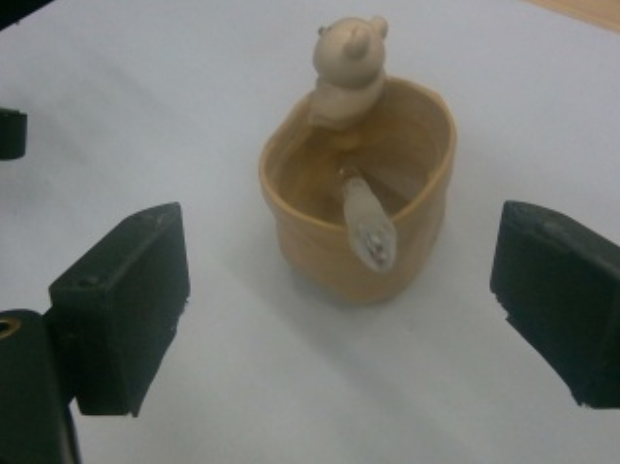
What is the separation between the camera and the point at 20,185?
0.859 ft

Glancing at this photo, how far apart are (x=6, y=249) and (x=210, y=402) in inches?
6.02

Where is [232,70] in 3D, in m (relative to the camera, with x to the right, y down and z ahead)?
(-0.055, -0.114, 0.296)

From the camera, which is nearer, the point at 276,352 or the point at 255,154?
the point at 276,352

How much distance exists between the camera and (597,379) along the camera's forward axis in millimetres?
74

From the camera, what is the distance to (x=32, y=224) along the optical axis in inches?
9.69

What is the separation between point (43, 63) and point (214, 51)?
13.6 centimetres

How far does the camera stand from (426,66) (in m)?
0.279

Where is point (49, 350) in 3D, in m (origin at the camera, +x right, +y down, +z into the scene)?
(-0.038, 0.017, 0.062)

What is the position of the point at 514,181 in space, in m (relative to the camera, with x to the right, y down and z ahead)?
(0.111, -0.028, 0.230)

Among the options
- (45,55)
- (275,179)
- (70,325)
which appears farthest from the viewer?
(45,55)

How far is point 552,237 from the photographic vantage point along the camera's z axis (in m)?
0.082

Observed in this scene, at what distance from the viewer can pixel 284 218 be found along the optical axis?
15.2 centimetres

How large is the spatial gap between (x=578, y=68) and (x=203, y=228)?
25.2 centimetres

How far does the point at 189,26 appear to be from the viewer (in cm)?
32.8

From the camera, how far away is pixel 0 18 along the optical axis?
37.5 cm

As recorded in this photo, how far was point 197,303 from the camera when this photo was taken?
21.2 centimetres

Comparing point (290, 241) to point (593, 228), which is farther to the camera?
point (593, 228)

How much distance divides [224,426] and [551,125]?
0.239 metres

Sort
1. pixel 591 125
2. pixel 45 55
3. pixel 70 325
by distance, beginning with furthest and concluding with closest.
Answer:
pixel 45 55, pixel 591 125, pixel 70 325

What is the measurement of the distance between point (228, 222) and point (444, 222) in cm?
11.7

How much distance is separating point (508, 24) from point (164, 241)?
0.991ft

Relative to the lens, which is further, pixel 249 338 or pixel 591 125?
pixel 591 125
